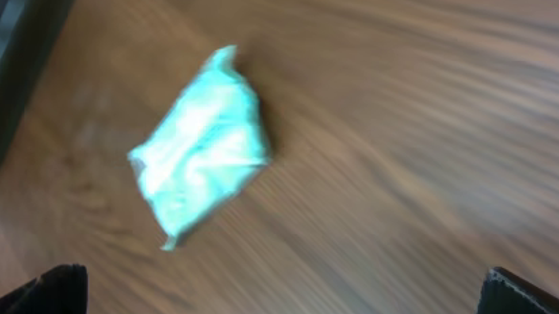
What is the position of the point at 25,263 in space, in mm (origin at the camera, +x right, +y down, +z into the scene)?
(-238, 99, 415)

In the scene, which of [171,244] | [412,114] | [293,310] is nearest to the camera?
[412,114]

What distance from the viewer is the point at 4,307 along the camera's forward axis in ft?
0.242

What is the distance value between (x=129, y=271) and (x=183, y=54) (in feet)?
0.565

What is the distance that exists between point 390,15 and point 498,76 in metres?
0.070

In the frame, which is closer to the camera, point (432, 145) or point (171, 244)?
point (432, 145)

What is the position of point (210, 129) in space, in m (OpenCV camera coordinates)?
(-0.043, -0.017, 0.271)

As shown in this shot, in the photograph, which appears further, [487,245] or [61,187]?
[61,187]

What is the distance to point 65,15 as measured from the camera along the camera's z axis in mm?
410

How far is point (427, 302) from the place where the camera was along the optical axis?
233 mm

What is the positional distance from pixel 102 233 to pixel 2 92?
0.172m

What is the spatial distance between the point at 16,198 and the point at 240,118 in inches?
11.69

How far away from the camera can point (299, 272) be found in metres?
0.271

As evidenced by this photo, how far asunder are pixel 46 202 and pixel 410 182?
331 mm

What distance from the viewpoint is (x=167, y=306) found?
12.71 inches

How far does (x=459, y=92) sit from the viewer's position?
22.9 cm

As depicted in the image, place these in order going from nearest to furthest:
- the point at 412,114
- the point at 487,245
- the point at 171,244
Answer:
the point at 487,245 → the point at 412,114 → the point at 171,244

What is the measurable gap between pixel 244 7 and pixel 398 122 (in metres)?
0.139

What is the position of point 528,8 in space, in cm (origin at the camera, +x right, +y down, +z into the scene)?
(12.5, -7.4, 21.5)

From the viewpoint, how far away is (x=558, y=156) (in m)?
0.206

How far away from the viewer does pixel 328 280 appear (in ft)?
0.857

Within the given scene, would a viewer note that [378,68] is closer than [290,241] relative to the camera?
Yes

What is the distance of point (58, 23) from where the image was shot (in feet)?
1.346
